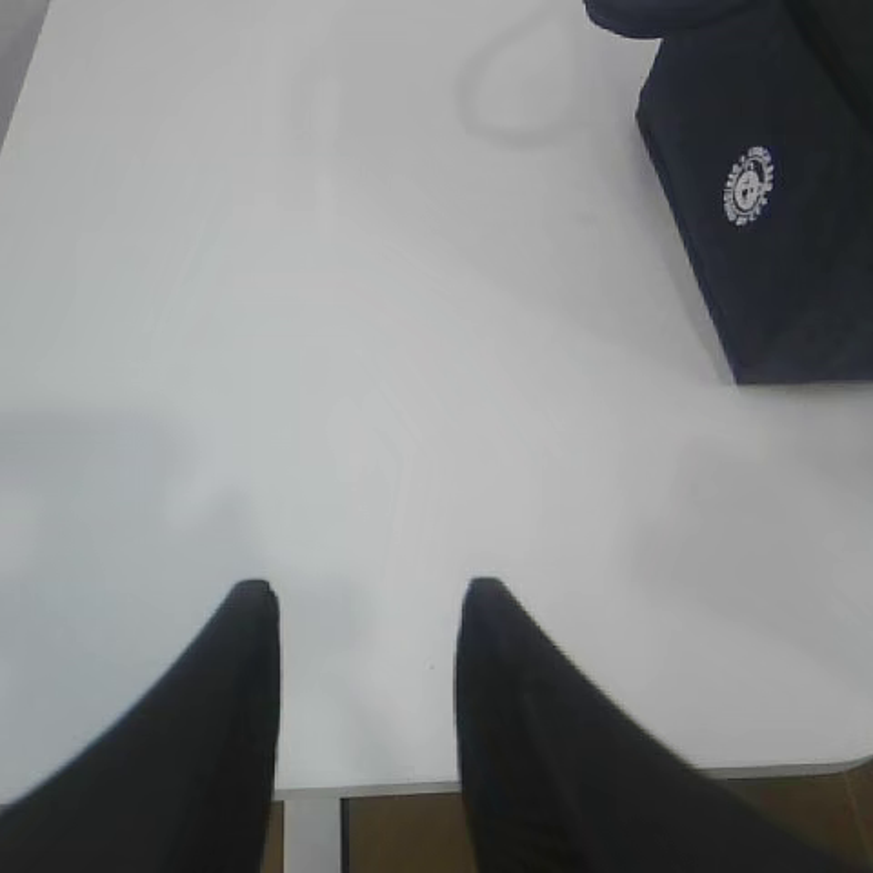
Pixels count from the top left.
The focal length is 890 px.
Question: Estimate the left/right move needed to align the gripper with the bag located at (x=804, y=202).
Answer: Right: 18.1 centimeters.

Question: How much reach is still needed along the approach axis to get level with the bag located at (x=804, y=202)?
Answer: 27.5 centimeters.

